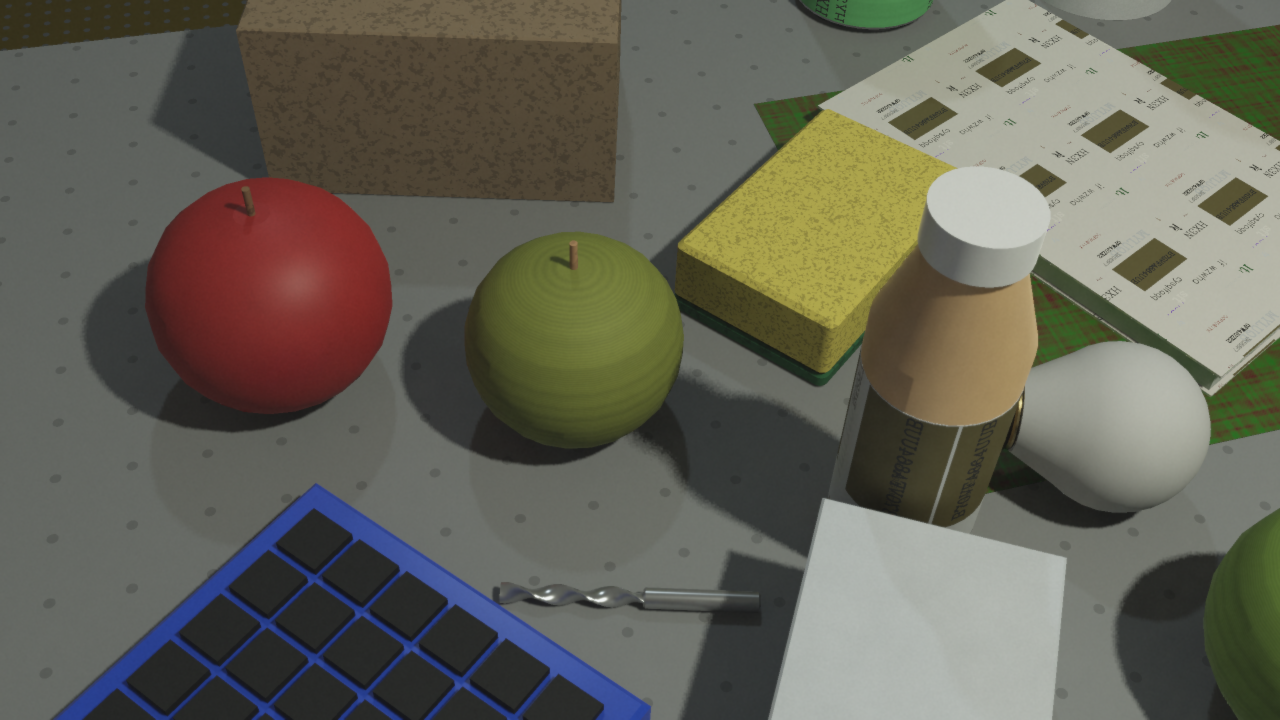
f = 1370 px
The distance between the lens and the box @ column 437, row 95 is 0.504 m.
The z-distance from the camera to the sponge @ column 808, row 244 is 0.482 m.
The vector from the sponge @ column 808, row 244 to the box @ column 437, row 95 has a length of 0.147 m.
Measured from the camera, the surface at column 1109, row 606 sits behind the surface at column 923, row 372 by 0.073 m.
